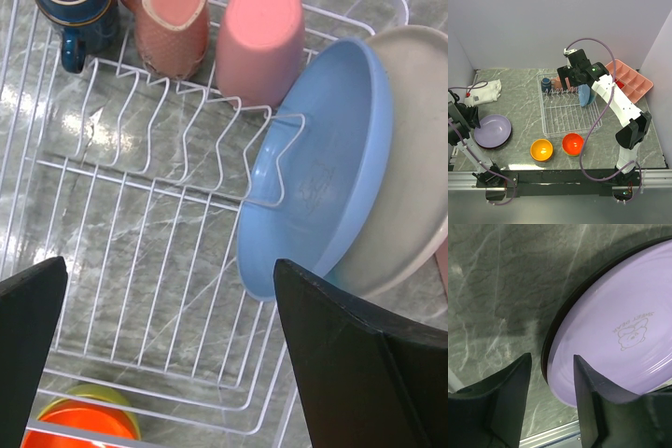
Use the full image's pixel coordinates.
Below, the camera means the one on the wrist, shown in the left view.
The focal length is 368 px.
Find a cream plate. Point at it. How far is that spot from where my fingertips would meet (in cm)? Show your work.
Where the fingertips would meet: at (167, 267), depth ≈ 14.9 cm
Cream plate: at (426, 168), depth ≈ 21.4 cm
Forward = object depth − fingertip depth = 21.4 − 14.9 = 6.5 cm
Right of the fingertips ≈ 15.0 cm
Down from the fingertips ≈ -5.0 cm
Distance = √(forward² + right² + down²) = √(6.5² + 15.0² + (-5.0)²) = 17.1 cm
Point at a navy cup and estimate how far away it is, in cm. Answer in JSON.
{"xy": [76, 23], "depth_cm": 29.0}
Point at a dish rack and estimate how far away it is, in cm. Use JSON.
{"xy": [108, 233], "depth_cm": 39.9}
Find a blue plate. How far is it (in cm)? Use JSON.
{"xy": [313, 177], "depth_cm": 28.6}
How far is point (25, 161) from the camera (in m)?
0.388
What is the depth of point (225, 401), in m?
0.426
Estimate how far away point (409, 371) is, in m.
0.061
